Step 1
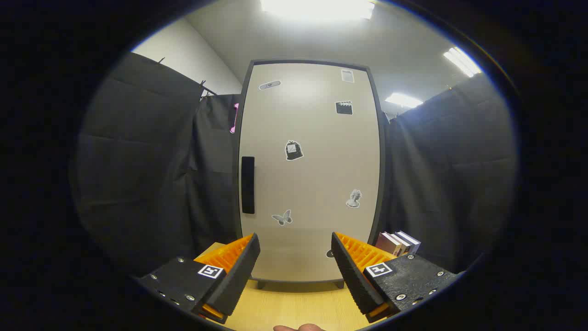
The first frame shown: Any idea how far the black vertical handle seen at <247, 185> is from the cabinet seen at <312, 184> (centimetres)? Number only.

14.2

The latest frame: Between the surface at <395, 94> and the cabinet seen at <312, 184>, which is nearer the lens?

cabinet seen at <312, 184>

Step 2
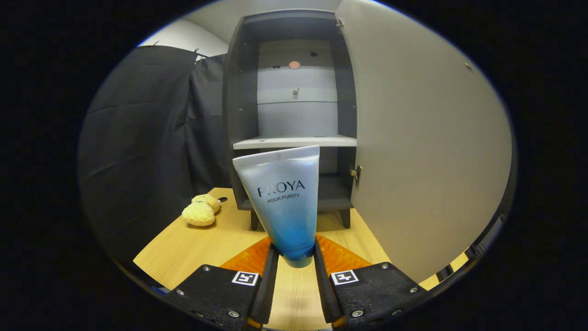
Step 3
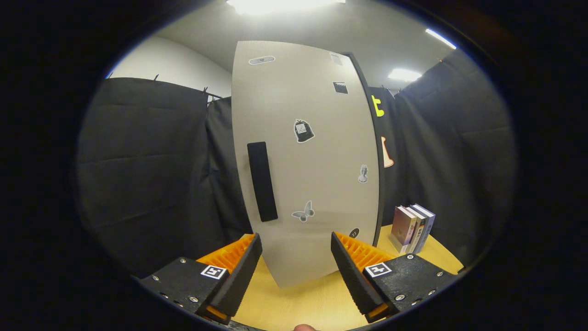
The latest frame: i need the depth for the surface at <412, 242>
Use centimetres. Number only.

43.5

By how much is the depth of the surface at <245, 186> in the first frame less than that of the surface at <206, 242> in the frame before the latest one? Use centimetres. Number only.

5.5

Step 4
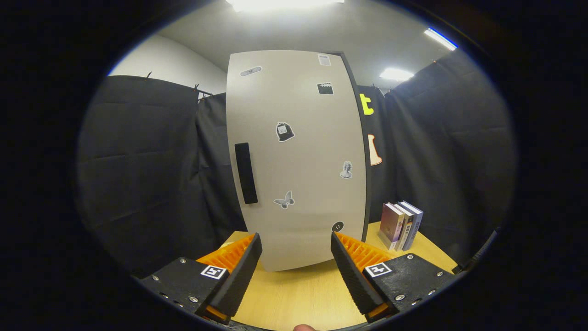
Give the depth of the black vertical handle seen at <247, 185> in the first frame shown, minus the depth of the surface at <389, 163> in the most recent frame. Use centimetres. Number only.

-85.8

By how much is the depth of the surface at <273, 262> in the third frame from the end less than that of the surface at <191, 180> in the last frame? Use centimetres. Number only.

77.9

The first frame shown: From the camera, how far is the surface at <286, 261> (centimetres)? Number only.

32.5

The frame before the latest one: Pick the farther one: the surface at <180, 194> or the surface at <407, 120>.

surface at <407, 120>

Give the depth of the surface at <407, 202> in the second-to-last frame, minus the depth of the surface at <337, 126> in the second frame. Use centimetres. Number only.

44.5

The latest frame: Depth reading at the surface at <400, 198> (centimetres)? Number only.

106.7

